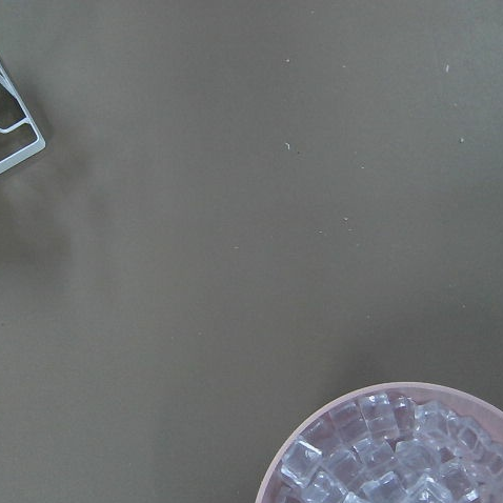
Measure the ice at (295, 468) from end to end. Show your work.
True span ≈ 2.7 cm
Edge pixels: (288, 481), (310, 445)
Apparent span = √((310 - 288)² + (481 - 445)²) = 42 px
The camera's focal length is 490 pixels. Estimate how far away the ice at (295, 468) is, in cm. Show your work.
Depth = focal length × true span / apparent span = 490 × 2.7 / 42 = 31.5 cm
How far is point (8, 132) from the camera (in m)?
0.451
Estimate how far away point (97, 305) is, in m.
0.422
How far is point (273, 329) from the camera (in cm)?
41.0
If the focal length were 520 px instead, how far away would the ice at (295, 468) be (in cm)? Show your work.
Depth = focal length × true span / apparent span = 520 × 2.7 / 42 = 33.4 cm
